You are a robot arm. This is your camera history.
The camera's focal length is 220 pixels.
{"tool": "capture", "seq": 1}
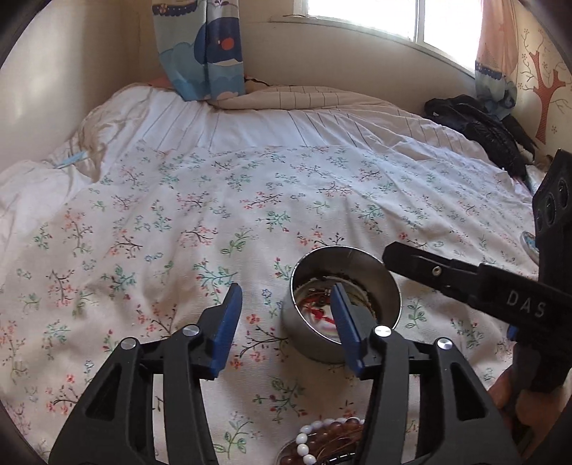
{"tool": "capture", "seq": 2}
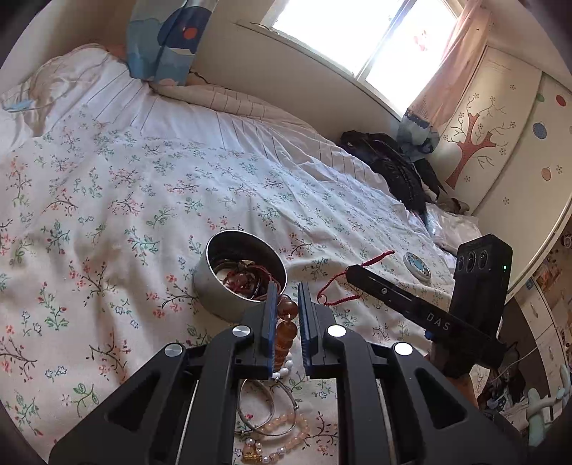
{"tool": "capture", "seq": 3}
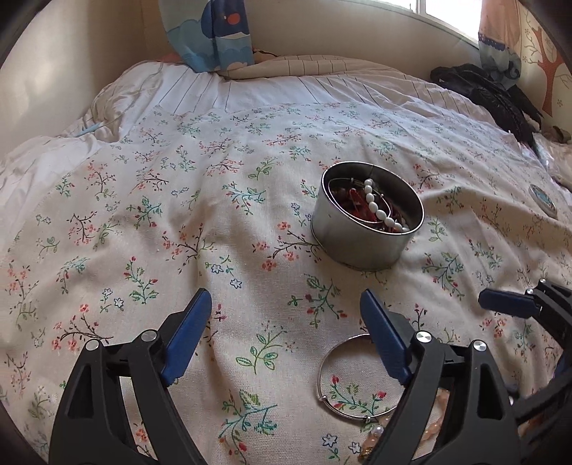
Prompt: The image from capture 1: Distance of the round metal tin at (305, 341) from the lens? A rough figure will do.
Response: I'd say 16 centimeters.

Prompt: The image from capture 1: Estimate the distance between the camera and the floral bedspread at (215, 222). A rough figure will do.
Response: 27 centimeters or so.

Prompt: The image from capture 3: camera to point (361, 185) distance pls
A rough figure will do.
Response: Point (361, 185) sits about 21 centimeters away.

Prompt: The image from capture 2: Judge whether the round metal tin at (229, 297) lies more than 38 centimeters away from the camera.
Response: No

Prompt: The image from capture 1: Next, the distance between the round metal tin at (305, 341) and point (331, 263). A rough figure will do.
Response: Around 9 centimeters.

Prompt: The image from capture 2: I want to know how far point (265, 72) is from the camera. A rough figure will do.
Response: Somewhere near 85 centimeters.

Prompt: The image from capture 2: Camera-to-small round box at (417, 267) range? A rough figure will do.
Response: I'd estimate 51 centimeters.

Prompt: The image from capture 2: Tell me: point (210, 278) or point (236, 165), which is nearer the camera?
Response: I'd say point (210, 278).

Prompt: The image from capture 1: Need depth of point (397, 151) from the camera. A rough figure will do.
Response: 54 centimeters, roughly.

